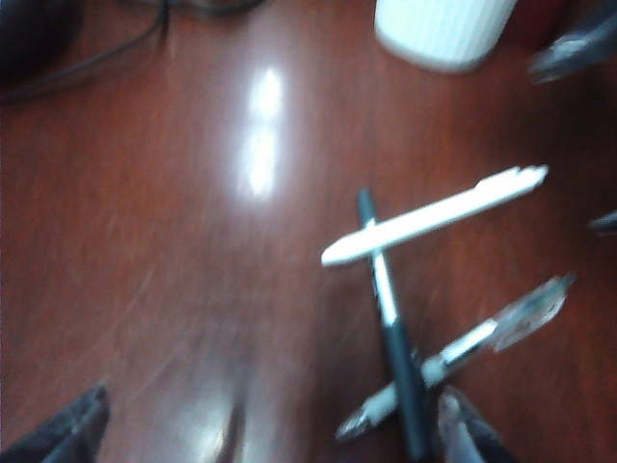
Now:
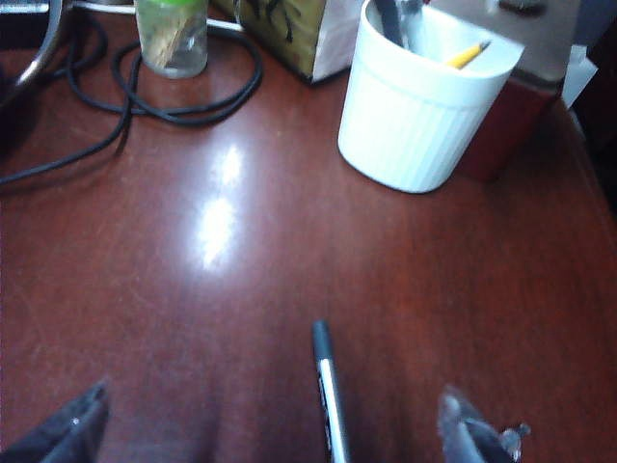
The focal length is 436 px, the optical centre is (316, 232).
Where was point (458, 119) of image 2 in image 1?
out of view
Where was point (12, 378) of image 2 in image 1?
[94, 246]
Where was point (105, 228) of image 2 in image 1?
[157, 115]
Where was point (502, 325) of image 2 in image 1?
[546, 189]
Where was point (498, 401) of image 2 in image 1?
[539, 257]
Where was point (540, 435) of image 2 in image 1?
[580, 286]
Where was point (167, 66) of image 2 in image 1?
out of view
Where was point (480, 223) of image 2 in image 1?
[527, 92]
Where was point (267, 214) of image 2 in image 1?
[308, 95]
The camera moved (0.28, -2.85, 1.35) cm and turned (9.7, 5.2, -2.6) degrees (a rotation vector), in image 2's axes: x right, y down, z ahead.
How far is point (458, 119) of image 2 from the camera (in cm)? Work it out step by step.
Same point in image 1: out of view, so can't triangulate
Estimated depth ≈ 24.5 cm
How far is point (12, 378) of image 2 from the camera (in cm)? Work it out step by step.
Same point in image 1: (94, 246)
Lens distortion: small
With the camera's turn undone = (94, 246) rotated by (-9.7, -5.2, 2.6) degrees = (35, 312)
Disparity in y = 312 - 378 = -66 px
Pixels from centre = 312 - 232 = 80 px
Depth = (focal length × move down - pixels from centre × move ahead) / disparity = (436 × (-2.85) - 80 × 1.35) / (-66) = (-1242.6 - 108) / (-66) = -1350.6 / (-66) = 20.5 cm
